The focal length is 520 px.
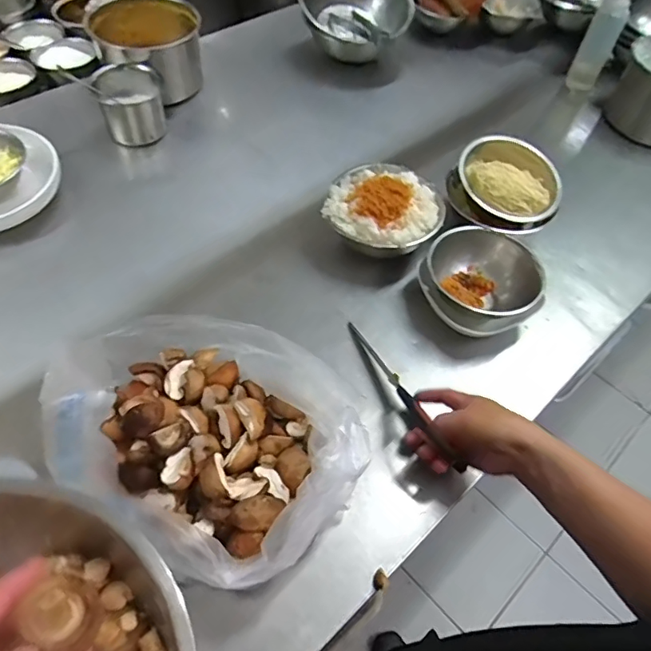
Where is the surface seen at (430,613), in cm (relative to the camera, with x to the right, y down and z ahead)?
(26.6, 72.4, 131.4)

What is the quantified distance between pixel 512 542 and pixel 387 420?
927 mm

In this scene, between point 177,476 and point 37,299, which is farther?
point 37,299

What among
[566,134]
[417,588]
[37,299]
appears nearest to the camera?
[37,299]

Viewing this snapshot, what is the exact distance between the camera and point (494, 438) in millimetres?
517

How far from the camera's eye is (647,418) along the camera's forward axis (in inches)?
71.25

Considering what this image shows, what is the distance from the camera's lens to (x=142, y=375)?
62.3cm

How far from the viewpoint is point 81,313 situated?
723mm

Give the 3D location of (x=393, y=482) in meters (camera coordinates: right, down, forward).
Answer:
(0.077, 0.177, 0.590)

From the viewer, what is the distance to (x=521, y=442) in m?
0.50

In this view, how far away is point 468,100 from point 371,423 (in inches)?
33.14

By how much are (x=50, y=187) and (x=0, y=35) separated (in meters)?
0.53

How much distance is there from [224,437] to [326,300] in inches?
10.32

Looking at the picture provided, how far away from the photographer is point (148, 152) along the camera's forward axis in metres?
0.94

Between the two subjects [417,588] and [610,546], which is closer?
[610,546]

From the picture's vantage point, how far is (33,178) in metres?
0.81

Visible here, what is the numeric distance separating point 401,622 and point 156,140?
1231 mm

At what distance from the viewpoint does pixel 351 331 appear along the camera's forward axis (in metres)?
0.71

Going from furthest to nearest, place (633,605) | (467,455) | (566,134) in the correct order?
1. (566,134)
2. (467,455)
3. (633,605)

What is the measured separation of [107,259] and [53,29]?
0.68m

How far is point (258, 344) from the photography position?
0.59 meters

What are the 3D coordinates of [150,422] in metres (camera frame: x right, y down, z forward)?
(-0.182, 0.101, 0.543)

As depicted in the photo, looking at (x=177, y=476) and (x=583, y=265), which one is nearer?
(x=177, y=476)
